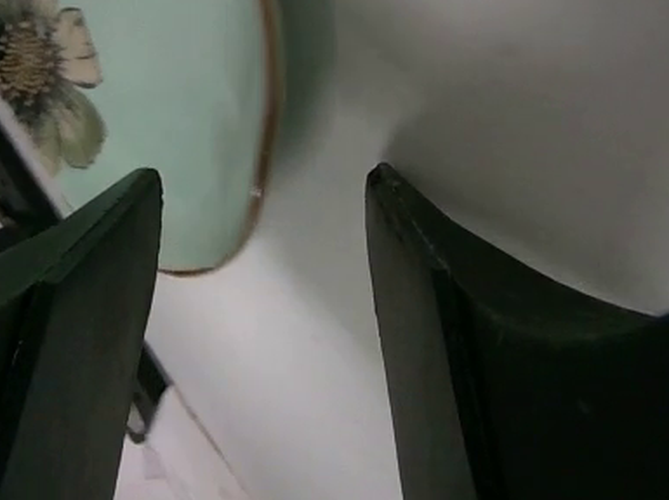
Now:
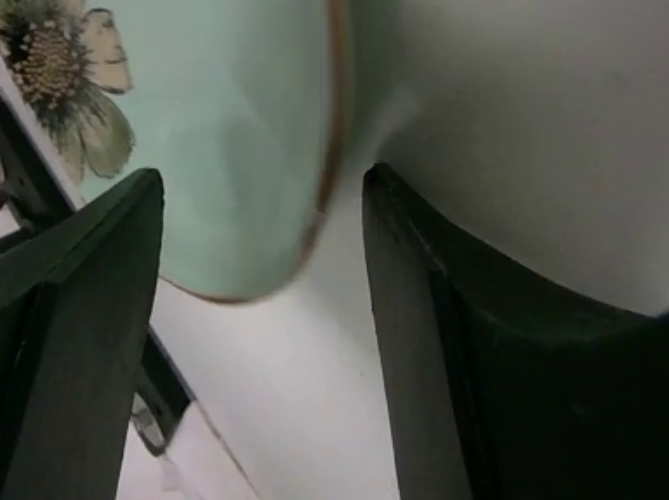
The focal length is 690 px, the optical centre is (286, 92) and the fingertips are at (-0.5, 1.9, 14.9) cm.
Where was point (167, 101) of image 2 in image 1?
[136, 92]
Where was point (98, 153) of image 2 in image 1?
[72, 145]
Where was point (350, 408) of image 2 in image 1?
[310, 369]
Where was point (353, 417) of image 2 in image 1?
[314, 377]
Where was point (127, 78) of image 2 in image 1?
[97, 73]
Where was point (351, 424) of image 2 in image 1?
[313, 385]
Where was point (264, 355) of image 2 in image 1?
[230, 323]
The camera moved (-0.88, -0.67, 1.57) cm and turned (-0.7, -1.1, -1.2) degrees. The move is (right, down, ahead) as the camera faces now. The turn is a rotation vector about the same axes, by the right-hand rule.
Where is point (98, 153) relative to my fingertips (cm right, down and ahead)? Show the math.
Match in image 1: (72, 145)
Lens distortion: small
With the camera's turn undone = (72, 145) rotated by (0.7, 1.1, 1.2) degrees = (86, 132)
Disparity in y = 132 − 153 = -21 px
Pixels from centre = 132 − 92 = 40 px
Depth = (focal length × move down − pixels from centre × move ahead) / disparity = (690 × (-0.67) − 40 × 1.57) / (-21) = (-462.3 − 62.8) / (-21) = -525.1 / (-21) = 25.0 cm
Right of the camera = (x − centre x) × depth / focal length = (98 − 286) × 25.0 / 690 = -6.8 cm
Down from the camera = (y − centre y) × depth / focal length = (153 − 92) × 25.0 / 690 = 2.2 cm
From the fingertips = (right, down, depth) − fingertips = (-6.8, 2.2, 25.0) − (-0.5, 1.9, 14.9) = (-6.3, 0.3, 10.1) cm
Is that point where the fingertips would close? no
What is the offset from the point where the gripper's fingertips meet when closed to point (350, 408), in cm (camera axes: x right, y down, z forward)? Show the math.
Match in image 1: (310, 369)
Lens distortion: small
With the camera's turn undone = (310, 369) rotated by (0.7, 1.1, 1.2) degrees = (317, 360)
Disparity in y = 360 − 408 = -48 px
Pixels from centre = 360 − 92 = 268 px
Depth = (focal length × move down − pixels from centre × move ahead) / disparity = (690 × (-0.67) − 268 × 1.57) / (-48) = (-462.3 − 420.76) / (-48) = -883.06 / (-48) = 18.4 cm
Right of the camera = (x − centre x) × depth / focal length = (350 − 286) × 18.4 / 690 = 1.7 cm
Down from the camera = (y − centre y) × depth / focal length = (408 − 92) × 18.4 / 690 = 8.4 cm
From the fingertips = (right, down, depth) − fingertips = (1.7, 8.4, 18.4) − (-0.5, 1.9, 14.9) = (2.2, 6.5, 3.5) cm
Is that point where the fingertips would close? no
